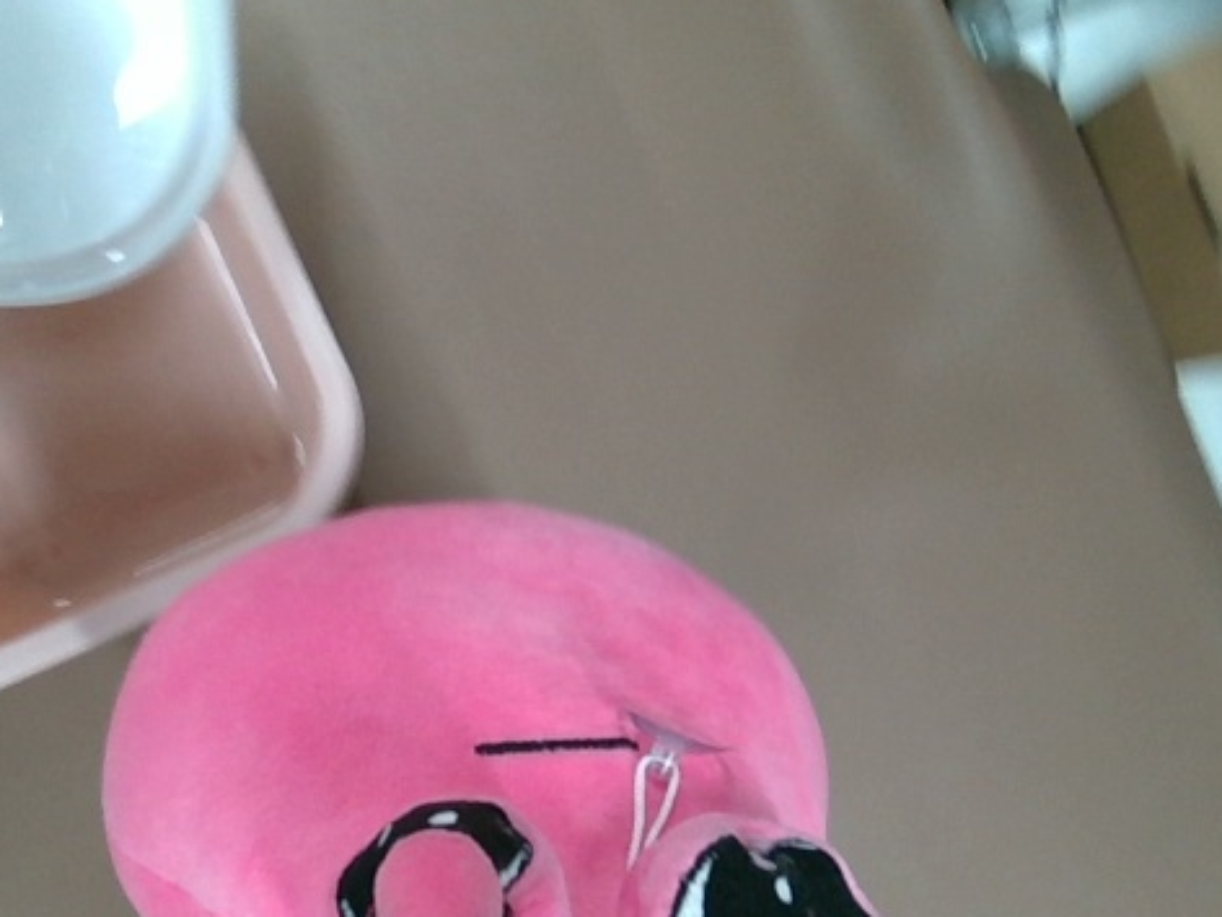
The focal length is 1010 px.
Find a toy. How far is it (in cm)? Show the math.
Pixel: (438, 718)
Edge pixels: (120, 873), (825, 795)
Size in the image = √((825 − 120)² + (873 − 795)²) = 709 px
Actual size ≈ 14.9 cm
Distance = focal length × actual size ÷ size in the image = 1010 × 14.9 ÷ 709 = 21.2 cm
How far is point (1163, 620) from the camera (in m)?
0.571
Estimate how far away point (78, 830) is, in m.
0.524
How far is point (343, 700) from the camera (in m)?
0.201
